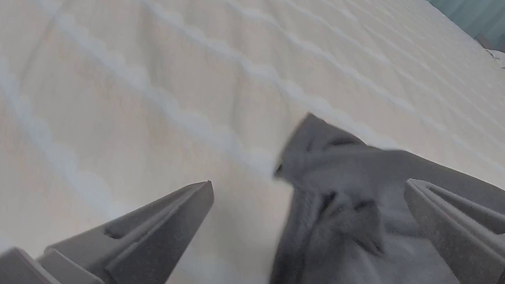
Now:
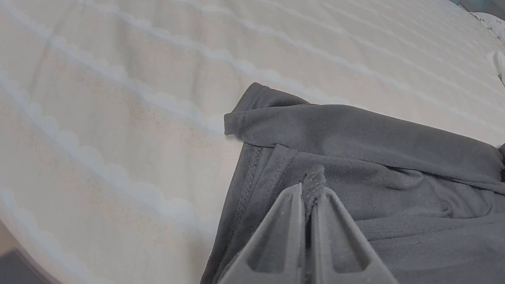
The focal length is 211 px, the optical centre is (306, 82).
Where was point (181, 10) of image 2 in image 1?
[219, 9]
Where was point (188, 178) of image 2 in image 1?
[225, 229]
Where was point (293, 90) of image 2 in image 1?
[344, 124]
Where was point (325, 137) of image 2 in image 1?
[383, 187]
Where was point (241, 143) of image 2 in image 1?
[290, 187]
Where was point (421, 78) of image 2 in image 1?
[454, 119]
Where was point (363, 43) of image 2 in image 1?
[404, 75]
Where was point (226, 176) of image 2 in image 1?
[272, 228]
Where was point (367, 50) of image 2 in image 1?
[407, 83]
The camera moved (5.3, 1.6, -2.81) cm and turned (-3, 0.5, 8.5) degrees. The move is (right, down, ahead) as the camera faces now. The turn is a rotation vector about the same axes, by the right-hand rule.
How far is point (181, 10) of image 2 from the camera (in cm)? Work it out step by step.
Match in image 1: (219, 9)
Lens distortion: too large to triangulate
Depth: about 25.6 cm
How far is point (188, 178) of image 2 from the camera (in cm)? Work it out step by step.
Match in image 1: (225, 229)
Lens distortion: too large to triangulate
Depth: about 13.9 cm
